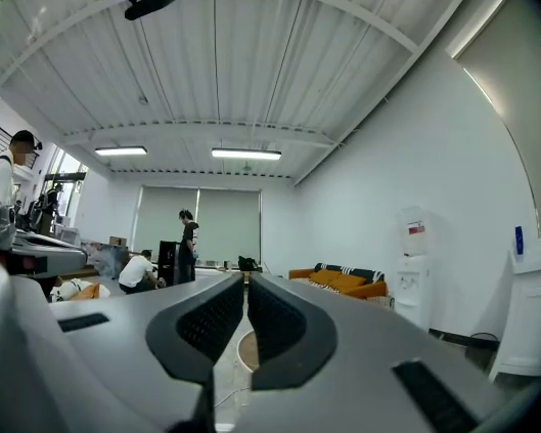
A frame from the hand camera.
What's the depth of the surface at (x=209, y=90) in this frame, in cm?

approximately 149.3cm

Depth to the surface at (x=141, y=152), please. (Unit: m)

approximately 1.974m

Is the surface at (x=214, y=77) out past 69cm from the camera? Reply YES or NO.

YES

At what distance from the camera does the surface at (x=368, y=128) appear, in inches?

approximately 74.5in

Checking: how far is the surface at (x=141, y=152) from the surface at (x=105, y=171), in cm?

approximately 267.1cm

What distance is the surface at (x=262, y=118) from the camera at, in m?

approximately 2.087m

